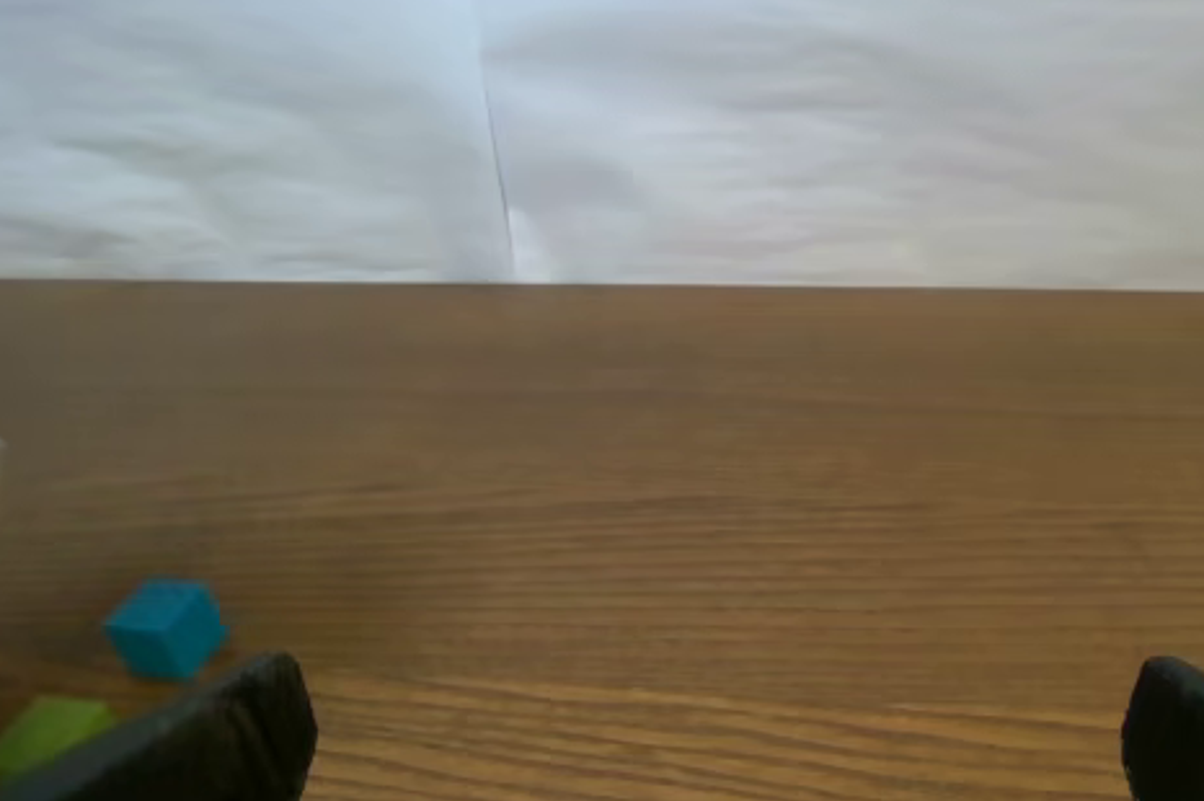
the small blue cube at <166, 631> width, estimated ... 4 centimetres
spatial distance the small blue cube at <166, 631> to the green cube at <58, 722> ... 5 centimetres
